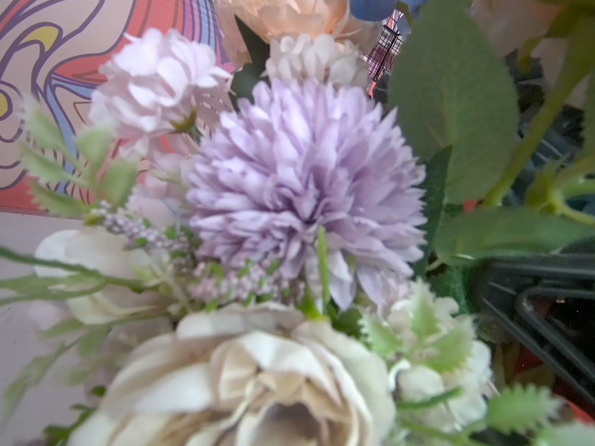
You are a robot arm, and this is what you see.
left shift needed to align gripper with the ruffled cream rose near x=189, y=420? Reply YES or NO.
YES
